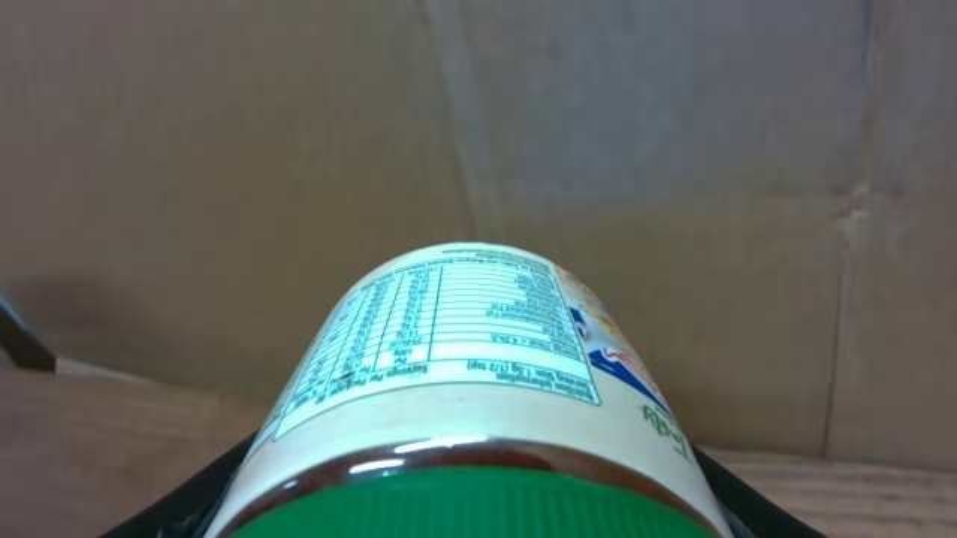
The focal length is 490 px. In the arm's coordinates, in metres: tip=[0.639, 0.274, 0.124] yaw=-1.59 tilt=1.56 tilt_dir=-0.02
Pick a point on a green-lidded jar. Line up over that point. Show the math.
Green-lidded jar: pixel (470, 420)
Spot straight below the gripper: (473, 445)
Error right in the image ≈ 0.008 m
Error up in the image ≈ -0.027 m (measured parallel to the ground, though from here the point appears above the landing spot)
Image right, in the arm's axes = (cos(yaw), sin(yaw)) = (cos(-1.59), sin(-1.59)) = (-0.019, -1.000)
Image up, in the arm's axes = (-sin(yaw), cos(yaw)) = (1.000, -0.019)
Move = error right × image right + error up × image up = 0.008 × (-0.019, -1.000) + (-0.027) × (1.000, -0.019) = (-0.027, -0.007) m
Goal = tip + move = (0.639, 0.274) + (-0.027, -0.007) = (0.612, 0.267) m
Length of the move = √((-0.027)² + (-0.007)²) = 0.028 m
Lined up before the move (within 0.02 m)? 0.028 ≥ 0.02, so no
